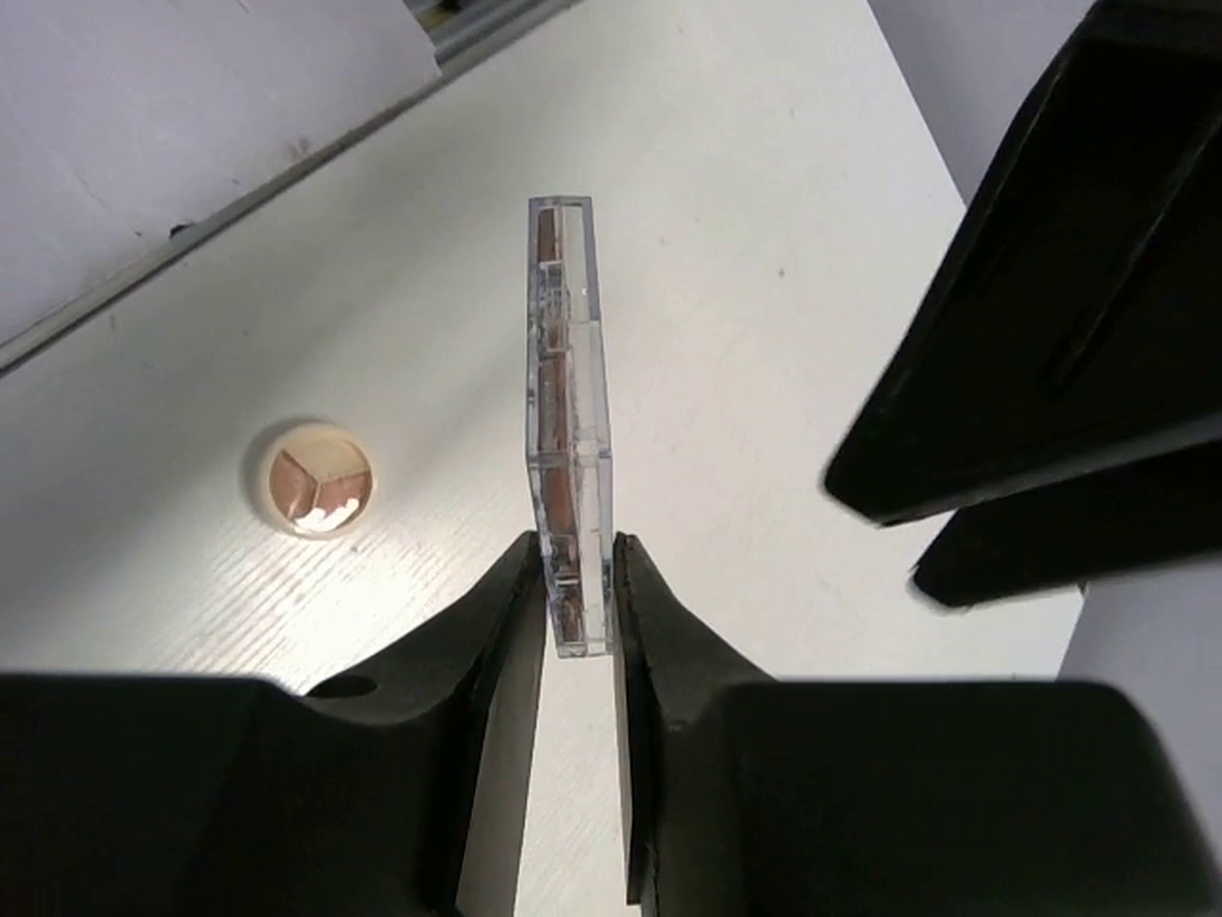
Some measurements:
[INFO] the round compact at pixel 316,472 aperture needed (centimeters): 4
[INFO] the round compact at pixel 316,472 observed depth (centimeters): 31
